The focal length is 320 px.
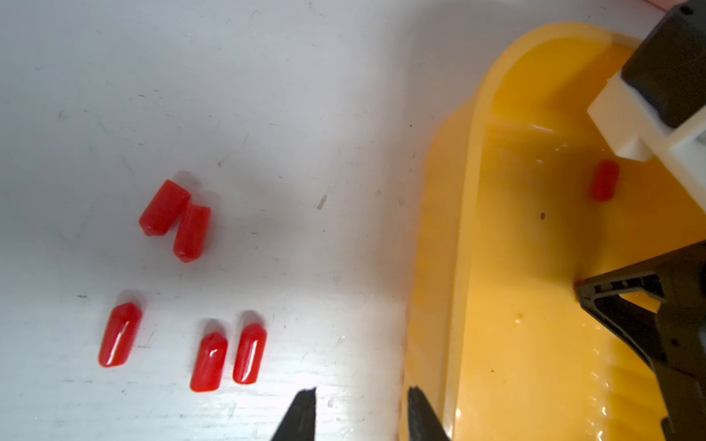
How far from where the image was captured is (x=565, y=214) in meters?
0.188

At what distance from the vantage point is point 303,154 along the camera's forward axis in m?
0.163

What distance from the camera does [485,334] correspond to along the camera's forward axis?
0.177 metres

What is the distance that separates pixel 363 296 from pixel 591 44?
0.142m

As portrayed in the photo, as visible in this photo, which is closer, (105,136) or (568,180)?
(105,136)

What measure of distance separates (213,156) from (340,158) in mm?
61

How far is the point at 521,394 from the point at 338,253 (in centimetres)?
13.0

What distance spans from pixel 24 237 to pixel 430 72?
0.202m

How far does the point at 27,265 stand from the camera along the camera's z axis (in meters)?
0.140

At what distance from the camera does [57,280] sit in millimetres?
142

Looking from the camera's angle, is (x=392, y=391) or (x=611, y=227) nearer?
(x=392, y=391)

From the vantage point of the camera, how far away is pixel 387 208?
17.2 cm

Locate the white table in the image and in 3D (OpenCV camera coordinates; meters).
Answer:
(55, 64), at (-0.128, -0.063, 0.142)

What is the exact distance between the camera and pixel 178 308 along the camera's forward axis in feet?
0.498

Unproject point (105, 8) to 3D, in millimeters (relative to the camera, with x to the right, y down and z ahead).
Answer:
(-109, -88, 146)

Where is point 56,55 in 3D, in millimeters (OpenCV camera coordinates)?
(-127, -66, 142)

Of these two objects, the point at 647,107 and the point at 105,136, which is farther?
the point at 105,136

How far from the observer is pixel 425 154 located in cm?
17.6
